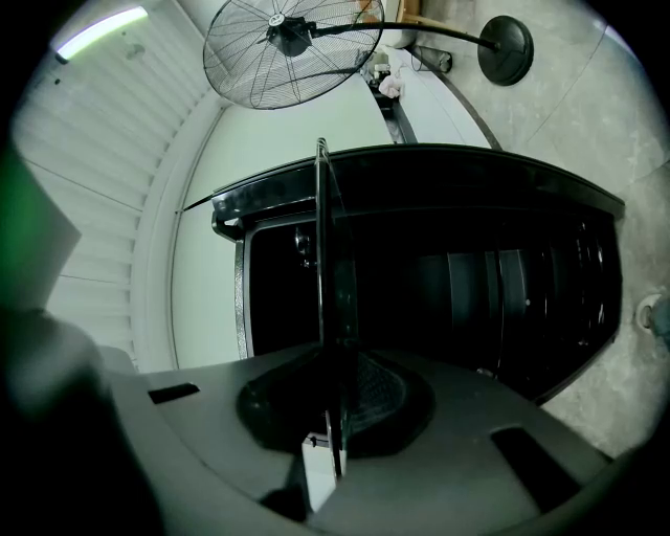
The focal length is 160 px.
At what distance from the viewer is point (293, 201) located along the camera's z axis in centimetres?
17.1

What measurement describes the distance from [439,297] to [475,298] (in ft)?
0.422

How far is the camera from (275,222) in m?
0.215

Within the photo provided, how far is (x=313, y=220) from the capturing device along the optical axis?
0.669 ft

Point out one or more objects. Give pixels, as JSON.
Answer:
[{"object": "thin glass shelf", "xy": [322, 262]}]

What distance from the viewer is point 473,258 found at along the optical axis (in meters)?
0.409

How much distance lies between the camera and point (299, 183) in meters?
0.159

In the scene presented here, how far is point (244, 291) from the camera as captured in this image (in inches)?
8.36

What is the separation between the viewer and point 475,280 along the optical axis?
0.399m

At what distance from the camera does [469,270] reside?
16.05 inches

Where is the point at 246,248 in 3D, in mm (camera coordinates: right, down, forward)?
(-139, -25, 220)

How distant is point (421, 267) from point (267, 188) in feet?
1.437

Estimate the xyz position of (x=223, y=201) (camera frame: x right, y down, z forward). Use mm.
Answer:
(-152, -85, 175)
